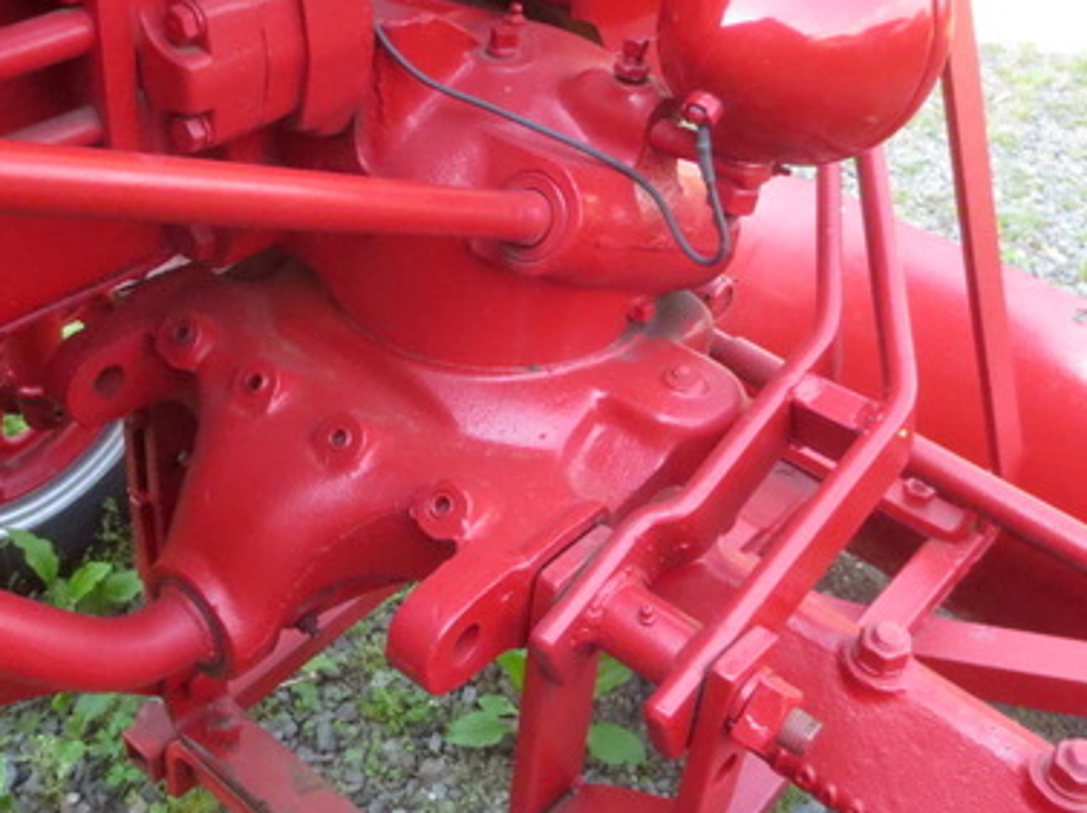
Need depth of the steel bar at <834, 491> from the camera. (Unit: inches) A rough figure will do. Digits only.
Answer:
38
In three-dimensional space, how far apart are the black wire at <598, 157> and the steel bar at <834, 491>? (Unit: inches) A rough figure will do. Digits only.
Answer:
9
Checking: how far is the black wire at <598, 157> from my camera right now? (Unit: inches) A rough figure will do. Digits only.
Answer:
37
